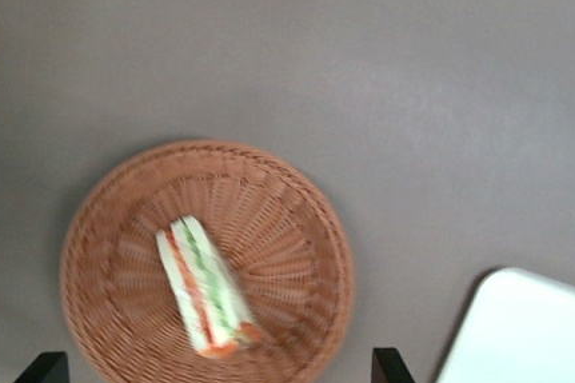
For the sentence 'the sandwich is ___ than the basket near column 295, row 352', which word would give a wrong statement, smaller or bigger?
Answer:
Bigger.
Standing equally far from each, which of the basket near column 295, row 352 or the sandwich would call for the longer focal length to fill the shot?
Answer:
The sandwich.
